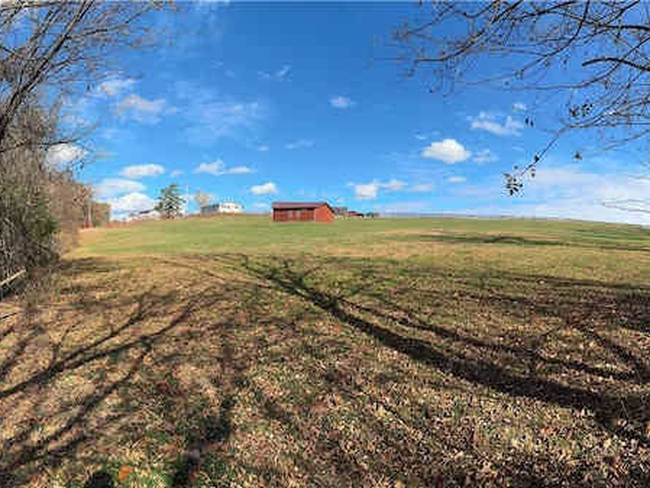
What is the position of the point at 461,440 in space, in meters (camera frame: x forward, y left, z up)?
(4.87, -1.41, -2.04)

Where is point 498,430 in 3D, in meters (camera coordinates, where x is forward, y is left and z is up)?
(4.94, -1.82, -1.96)

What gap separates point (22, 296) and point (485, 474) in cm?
1016

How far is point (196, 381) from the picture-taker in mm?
6316

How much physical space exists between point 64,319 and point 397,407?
6.65 meters

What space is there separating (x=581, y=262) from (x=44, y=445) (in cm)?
1428

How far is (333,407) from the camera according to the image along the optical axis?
562cm

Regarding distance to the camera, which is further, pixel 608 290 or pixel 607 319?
pixel 608 290

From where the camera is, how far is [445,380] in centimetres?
612

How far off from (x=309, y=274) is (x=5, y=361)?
309 inches

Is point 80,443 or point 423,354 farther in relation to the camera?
point 423,354

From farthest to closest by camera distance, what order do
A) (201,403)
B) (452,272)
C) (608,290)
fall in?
1. (452,272)
2. (608,290)
3. (201,403)

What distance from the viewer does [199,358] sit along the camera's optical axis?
7.09 m

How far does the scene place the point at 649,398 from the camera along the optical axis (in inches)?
200

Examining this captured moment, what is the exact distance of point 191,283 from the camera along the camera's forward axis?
12.3 m

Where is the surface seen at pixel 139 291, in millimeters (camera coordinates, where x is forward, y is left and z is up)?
(11435, 4482, -1160)

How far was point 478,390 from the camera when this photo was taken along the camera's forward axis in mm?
5784

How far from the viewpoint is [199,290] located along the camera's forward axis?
11.4m

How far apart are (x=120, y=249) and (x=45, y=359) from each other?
22.4m

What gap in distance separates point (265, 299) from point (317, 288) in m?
1.46

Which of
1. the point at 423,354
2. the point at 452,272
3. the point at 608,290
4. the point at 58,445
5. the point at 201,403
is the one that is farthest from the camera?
the point at 452,272

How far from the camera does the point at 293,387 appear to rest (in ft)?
20.1

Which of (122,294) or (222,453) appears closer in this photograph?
(222,453)
